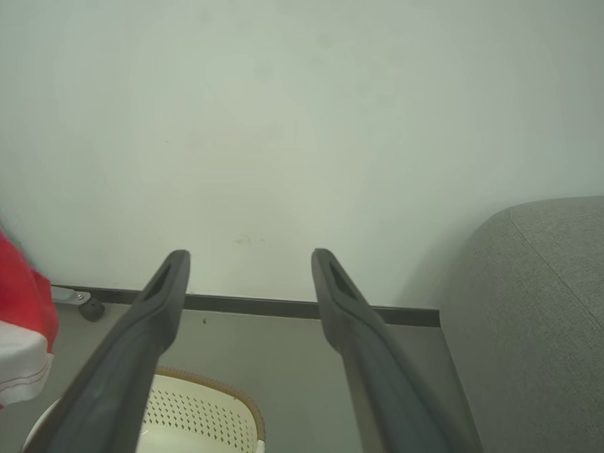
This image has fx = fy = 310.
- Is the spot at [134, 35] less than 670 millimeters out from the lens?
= Yes.
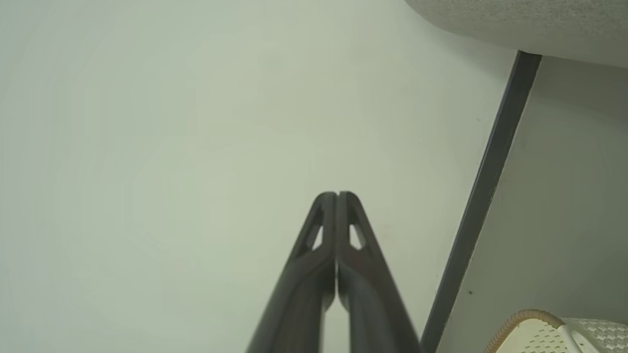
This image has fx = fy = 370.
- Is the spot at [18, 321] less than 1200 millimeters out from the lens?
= Yes.
